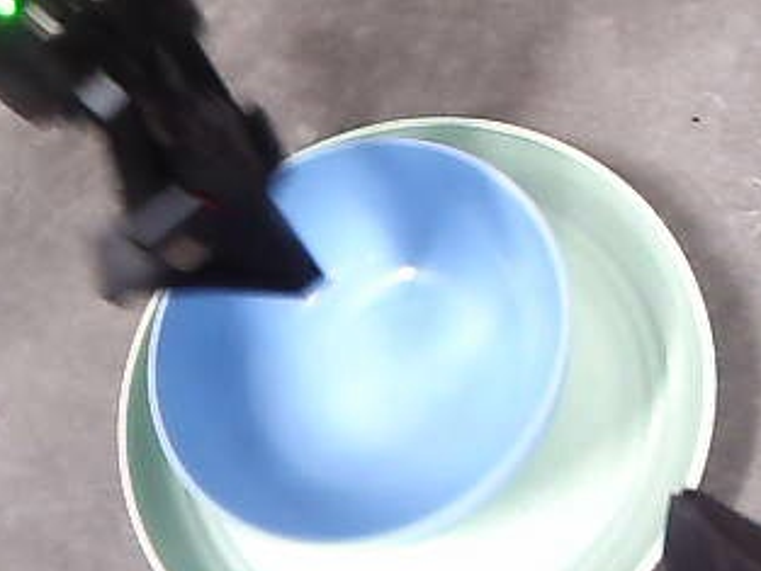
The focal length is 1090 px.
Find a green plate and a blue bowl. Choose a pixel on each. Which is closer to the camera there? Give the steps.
Green plate: pixel (611, 462), depth ≈ 34.1 cm
Blue bowl: pixel (365, 353), depth ≈ 38.9 cm
Depths: 34.1 < 38.9
Closer to the camera: green plate
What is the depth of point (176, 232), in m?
0.295
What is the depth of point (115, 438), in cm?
41.8
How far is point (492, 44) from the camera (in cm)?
43.3
